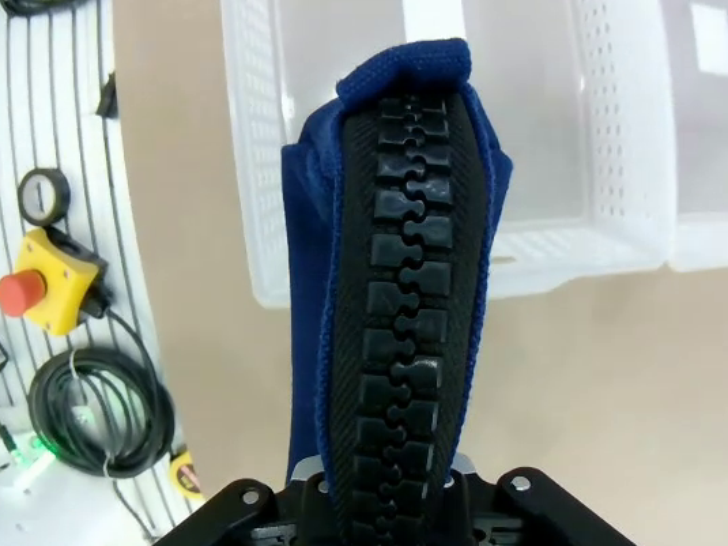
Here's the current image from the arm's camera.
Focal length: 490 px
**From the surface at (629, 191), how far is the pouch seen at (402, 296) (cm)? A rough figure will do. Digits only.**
23

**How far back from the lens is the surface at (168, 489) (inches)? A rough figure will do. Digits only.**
19

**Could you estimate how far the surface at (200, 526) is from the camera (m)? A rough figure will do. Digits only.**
0.09

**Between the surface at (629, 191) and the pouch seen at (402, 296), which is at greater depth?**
surface at (629, 191)

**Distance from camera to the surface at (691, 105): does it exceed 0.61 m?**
No.

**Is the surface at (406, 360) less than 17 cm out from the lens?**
Yes.

